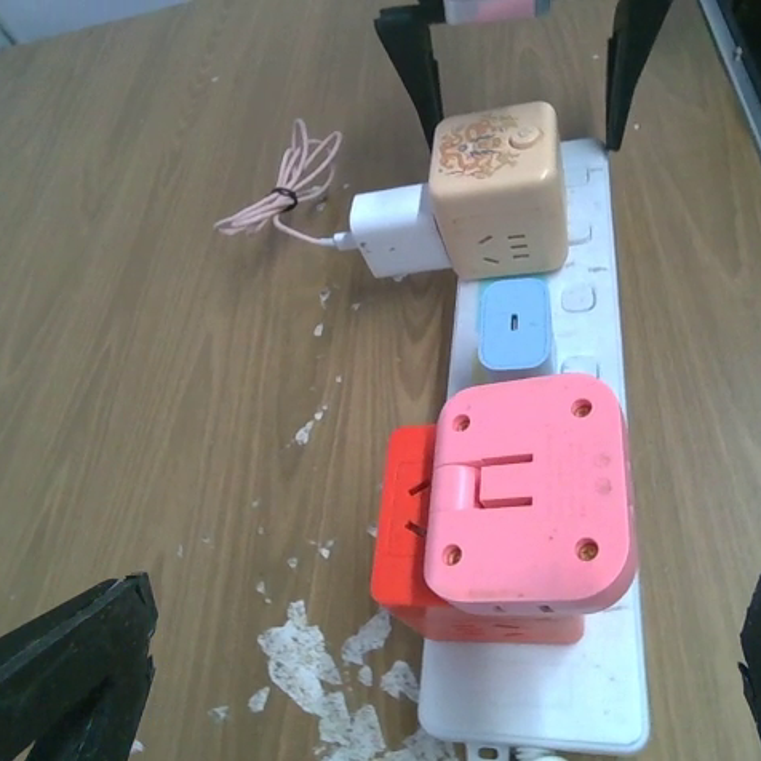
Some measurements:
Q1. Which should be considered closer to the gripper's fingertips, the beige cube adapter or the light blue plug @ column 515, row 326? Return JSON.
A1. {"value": "light blue plug"}

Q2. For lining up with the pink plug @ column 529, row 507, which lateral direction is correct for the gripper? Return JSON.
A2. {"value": "right"}

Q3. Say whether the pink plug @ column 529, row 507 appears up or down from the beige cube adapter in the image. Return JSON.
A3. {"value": "down"}

